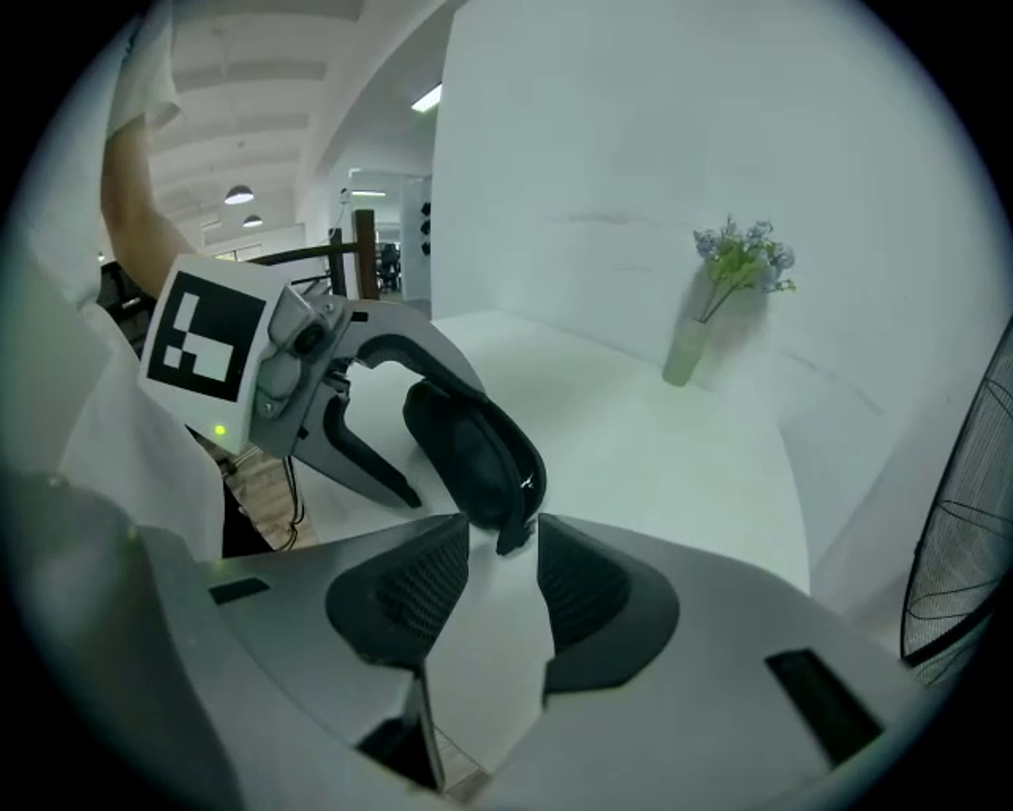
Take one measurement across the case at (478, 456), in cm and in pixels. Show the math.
True size ≈ 6.7 cm
Edge pixels: (442, 480), (520, 431)
Size in the image = √((520 − 442)² + (480 − 431)²) = 92 px
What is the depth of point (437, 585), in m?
0.080
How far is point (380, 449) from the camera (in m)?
0.222
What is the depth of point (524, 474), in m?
0.156
